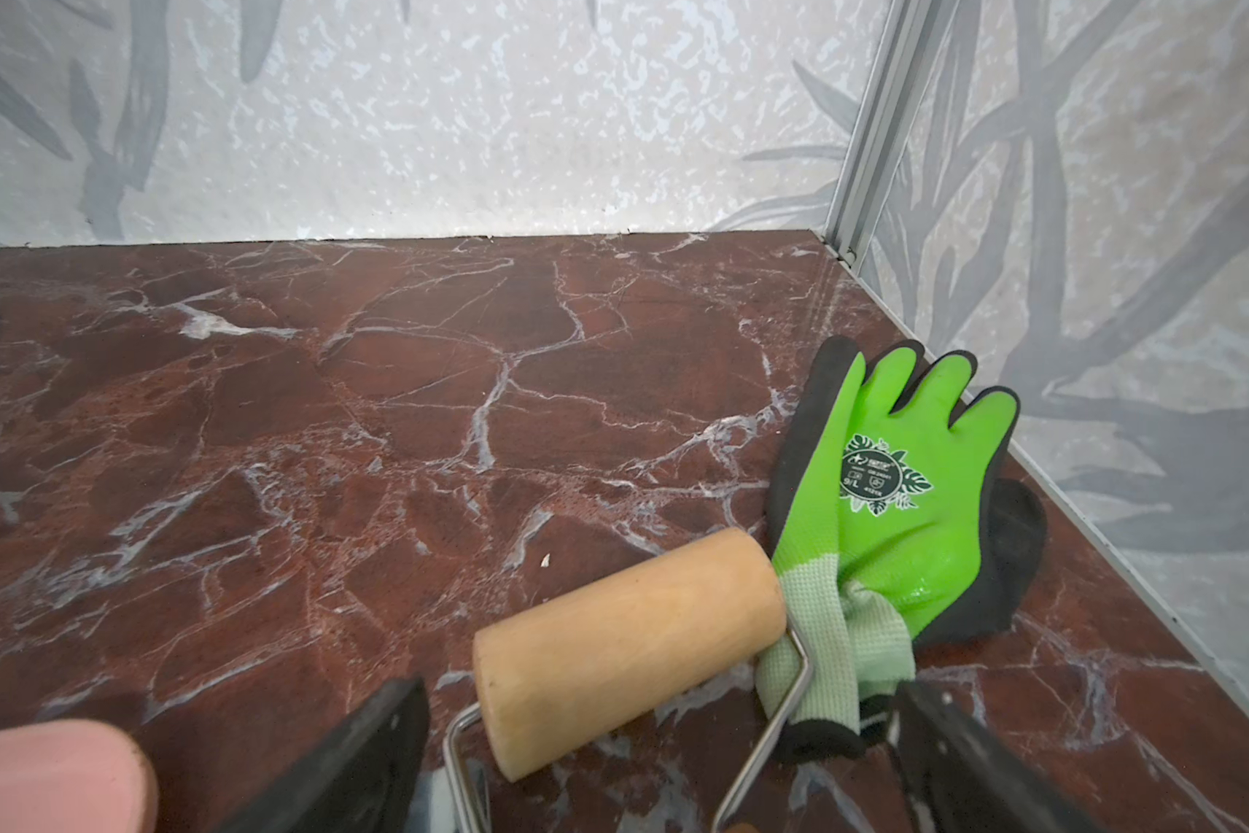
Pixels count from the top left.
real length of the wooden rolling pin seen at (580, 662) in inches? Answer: 3.7
